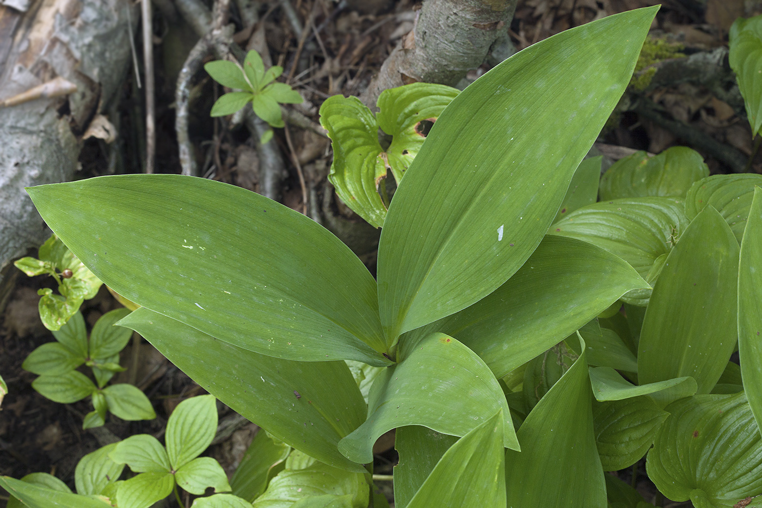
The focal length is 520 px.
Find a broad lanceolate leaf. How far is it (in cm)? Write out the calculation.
Location: (221, 263)
Endpoints: (29, 190), (382, 333)
Apparent size = sqrt((382 - 29)^2 + (333 - 190)^2) = 381 px
True size: about 16.3 cm
Depth = focal length * true size / apparent size = 520 * 16.3 / 381 = 22.2 cm
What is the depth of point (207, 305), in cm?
21.9
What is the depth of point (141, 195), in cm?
21.9
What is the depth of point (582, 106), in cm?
21.4
